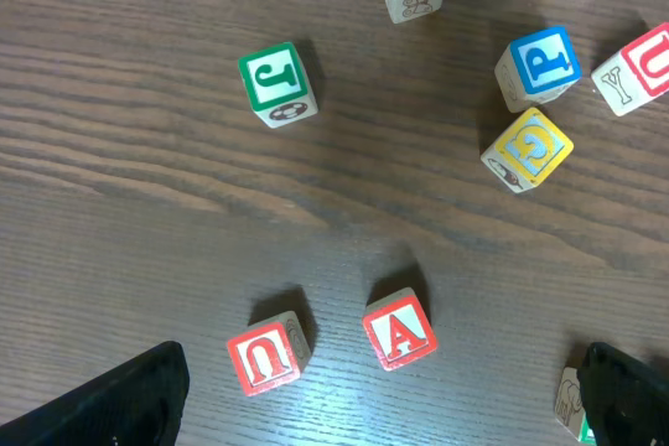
The vertical direction in the picture that takes the wooden cube located at (270, 351) to the block located at (653, 63) is up.
Horizontal move in the image needed to bring the block located at (653, 63) to the wooden cube located at (270, 351): left.
